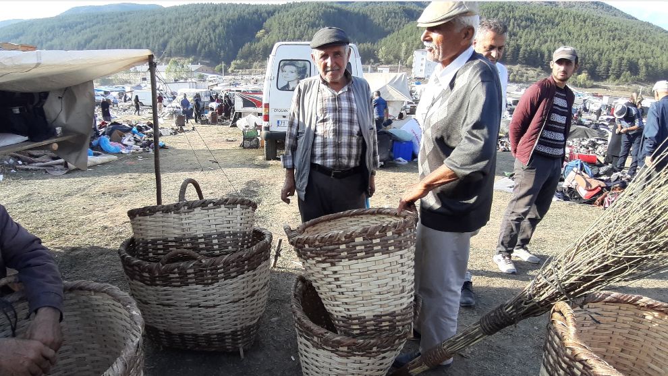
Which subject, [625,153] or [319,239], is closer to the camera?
[319,239]

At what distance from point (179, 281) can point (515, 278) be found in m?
3.00

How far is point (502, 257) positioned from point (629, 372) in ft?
7.22

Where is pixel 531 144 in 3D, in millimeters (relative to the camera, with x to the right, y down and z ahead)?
(1766, -392, 3479)

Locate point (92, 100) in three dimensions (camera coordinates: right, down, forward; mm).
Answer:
(-2520, -909, 4062)

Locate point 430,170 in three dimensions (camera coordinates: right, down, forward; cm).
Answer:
(51, -9, 204)

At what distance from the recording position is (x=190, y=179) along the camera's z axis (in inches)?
103

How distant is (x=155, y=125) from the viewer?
3.53m

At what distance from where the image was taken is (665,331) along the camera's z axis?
5.01ft

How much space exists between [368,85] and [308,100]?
48cm

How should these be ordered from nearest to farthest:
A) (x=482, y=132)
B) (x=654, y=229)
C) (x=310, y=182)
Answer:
1. (x=654, y=229)
2. (x=482, y=132)
3. (x=310, y=182)

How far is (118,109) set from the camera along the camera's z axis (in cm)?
3356

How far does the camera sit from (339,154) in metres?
2.66

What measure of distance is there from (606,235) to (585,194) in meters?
5.96

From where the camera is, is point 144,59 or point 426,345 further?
point 144,59

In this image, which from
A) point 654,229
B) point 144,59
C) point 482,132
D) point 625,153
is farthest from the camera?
point 625,153

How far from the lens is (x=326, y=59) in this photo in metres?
2.52

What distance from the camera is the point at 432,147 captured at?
79.0 inches

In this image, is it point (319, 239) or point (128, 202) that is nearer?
point (319, 239)

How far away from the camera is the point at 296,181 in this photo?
2764mm

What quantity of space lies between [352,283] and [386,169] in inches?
285

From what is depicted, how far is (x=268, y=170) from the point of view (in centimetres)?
854

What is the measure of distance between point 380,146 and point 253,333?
686 cm
